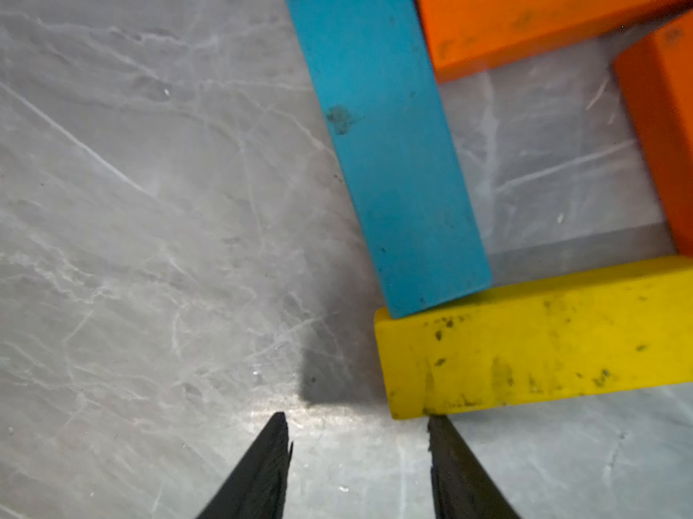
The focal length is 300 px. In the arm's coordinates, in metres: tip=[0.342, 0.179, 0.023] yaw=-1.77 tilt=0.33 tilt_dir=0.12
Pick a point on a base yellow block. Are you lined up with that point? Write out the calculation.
Base yellow block: pixel (555, 335)
Going straight down, the gripper lands at: (364, 407)
Error right in the image ≈ 0.053 m
Error up in the image ≈ 0.033 m
Image right, in the arm's axes = (cos(yaw), sin(yaw)) = (cos(-1.77), sin(-1.77)) = (-0.198, -0.980)
Image up, in the arm's axes = (-sin(yaw), cos(yaw)) = (0.980, -0.198)
Move = error right × image right + error up × image up = 0.053 × (-0.198, -0.980) + 0.033 × (0.980, -0.198) = (0.022, -0.058) m
Goal = tip + move = (0.342, 0.179) + (0.022, -0.058) = (0.364, 0.121) m
Distance to move = √(0.022² + (-0.058)²) = 0.062 m
Lined up (within 0.02 m)? 0.062 ≥ 0.02, so no
